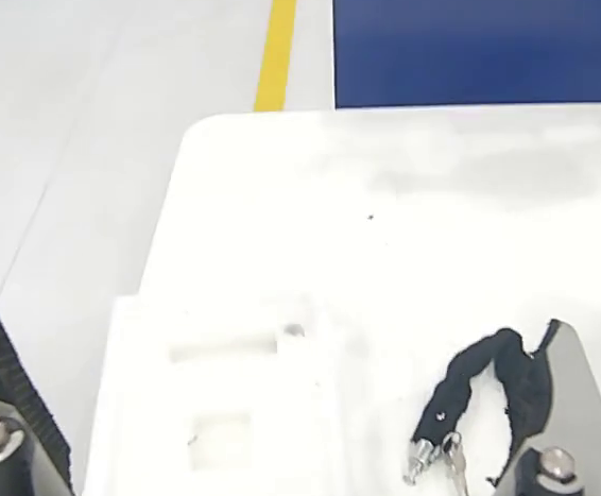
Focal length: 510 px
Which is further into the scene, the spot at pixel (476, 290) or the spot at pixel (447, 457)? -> The spot at pixel (476, 290).
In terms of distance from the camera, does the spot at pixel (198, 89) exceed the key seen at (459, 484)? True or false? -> True.
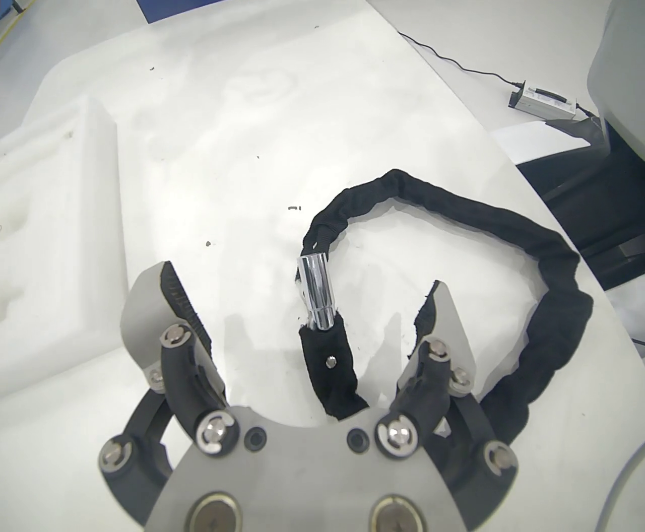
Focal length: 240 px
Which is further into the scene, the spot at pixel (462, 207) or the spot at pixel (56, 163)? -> The spot at pixel (56, 163).
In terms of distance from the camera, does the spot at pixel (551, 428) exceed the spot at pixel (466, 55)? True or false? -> False.
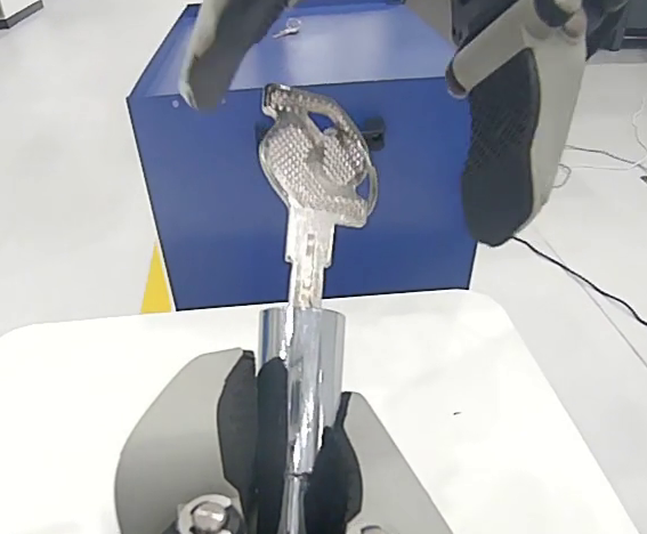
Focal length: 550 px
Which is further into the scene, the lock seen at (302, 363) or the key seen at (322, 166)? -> The key.
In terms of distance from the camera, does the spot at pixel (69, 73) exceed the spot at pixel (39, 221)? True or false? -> True.
